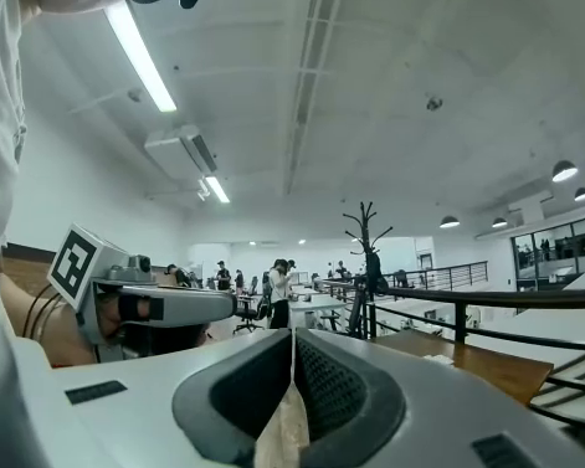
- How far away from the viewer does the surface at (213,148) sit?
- 3.08 meters
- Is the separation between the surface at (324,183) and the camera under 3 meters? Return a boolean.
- False
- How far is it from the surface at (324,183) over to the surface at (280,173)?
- 1.39 meters
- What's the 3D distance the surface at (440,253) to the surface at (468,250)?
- 1.25 meters
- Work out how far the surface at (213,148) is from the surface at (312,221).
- 2.97 meters
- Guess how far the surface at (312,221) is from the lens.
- 4.98 meters
